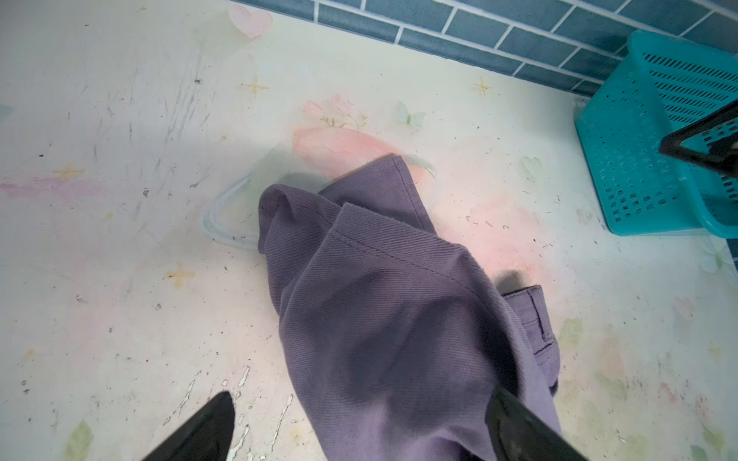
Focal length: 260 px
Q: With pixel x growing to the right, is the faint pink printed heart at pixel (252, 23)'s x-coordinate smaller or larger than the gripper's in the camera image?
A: smaller
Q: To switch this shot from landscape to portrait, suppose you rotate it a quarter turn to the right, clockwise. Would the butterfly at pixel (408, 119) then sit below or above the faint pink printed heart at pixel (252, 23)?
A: below
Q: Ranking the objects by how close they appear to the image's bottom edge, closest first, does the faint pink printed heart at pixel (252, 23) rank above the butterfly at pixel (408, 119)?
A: no
